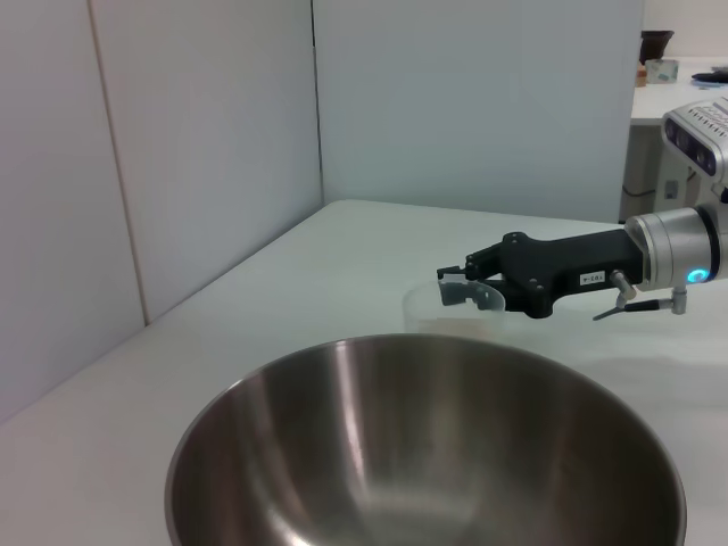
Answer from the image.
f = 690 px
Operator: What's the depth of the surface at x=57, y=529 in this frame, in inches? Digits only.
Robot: 15.7
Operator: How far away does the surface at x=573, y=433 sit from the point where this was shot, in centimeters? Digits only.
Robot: 36.4
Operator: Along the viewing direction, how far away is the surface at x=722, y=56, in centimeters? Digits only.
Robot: 221.5
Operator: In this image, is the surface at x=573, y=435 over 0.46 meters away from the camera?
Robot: No.
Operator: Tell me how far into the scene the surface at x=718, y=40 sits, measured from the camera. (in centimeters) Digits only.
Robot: 220.6
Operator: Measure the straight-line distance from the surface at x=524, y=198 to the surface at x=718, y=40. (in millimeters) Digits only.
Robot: 1732
